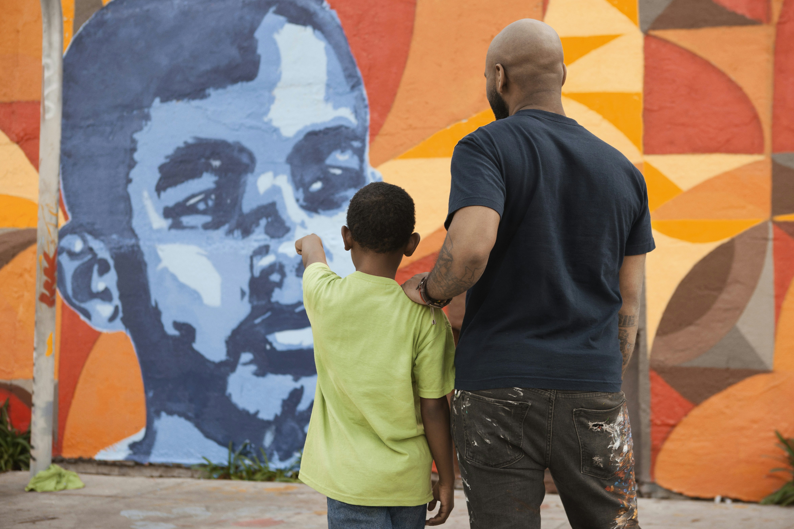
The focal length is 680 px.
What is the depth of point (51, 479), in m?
3.902
